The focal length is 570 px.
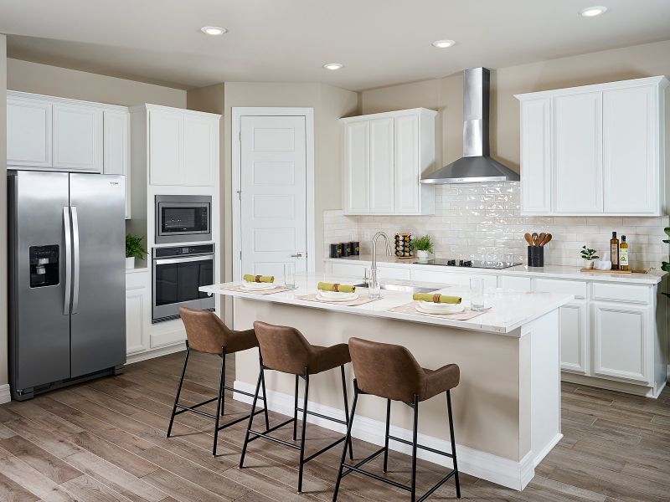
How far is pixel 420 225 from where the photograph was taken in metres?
6.34

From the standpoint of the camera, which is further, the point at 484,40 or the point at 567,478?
the point at 484,40

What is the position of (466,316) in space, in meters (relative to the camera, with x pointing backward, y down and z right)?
(-2.95, 0.34, 0.67)

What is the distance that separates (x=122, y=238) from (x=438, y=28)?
317cm

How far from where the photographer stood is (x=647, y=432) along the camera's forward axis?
3.76m

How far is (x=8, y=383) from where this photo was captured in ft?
14.7

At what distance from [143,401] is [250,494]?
1.78 metres

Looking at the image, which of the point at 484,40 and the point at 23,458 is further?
the point at 484,40

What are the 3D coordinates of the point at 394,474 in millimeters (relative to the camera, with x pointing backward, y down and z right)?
(-3195, 1247, 333)

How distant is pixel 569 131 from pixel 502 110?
91 centimetres

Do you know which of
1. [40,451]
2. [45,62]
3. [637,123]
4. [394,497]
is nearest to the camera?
[394,497]

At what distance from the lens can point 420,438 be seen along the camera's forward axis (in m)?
3.43

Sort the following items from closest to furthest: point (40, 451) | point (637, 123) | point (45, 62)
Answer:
point (40, 451) → point (637, 123) → point (45, 62)

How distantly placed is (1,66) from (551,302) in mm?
4299

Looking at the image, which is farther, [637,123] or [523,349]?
[637,123]

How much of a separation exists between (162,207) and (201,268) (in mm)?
765

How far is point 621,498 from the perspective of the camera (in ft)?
9.55

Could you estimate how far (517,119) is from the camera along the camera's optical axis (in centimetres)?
557

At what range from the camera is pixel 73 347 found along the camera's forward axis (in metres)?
4.71

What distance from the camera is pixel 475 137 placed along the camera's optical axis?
5641mm

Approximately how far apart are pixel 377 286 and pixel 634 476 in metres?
1.78

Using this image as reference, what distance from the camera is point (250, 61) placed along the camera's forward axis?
5.35 meters

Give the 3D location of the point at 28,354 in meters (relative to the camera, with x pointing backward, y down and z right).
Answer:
(-4.45, 0.80, -2.37)
